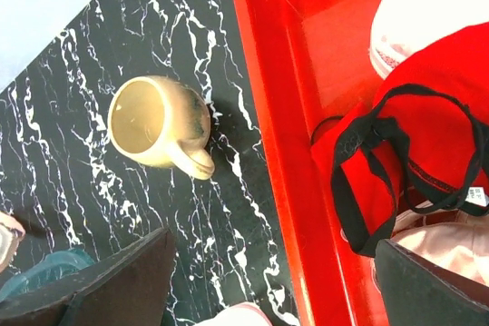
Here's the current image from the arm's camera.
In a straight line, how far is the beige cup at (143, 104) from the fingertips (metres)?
roughly 0.32 m
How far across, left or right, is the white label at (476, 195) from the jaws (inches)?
6 in right to line up with the white label at (476, 195).
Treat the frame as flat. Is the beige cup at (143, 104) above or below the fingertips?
In the frame, the beige cup at (143, 104) is above the fingertips.
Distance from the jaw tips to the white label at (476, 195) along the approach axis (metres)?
Still 0.09 m.
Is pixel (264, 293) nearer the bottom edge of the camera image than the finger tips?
Yes.
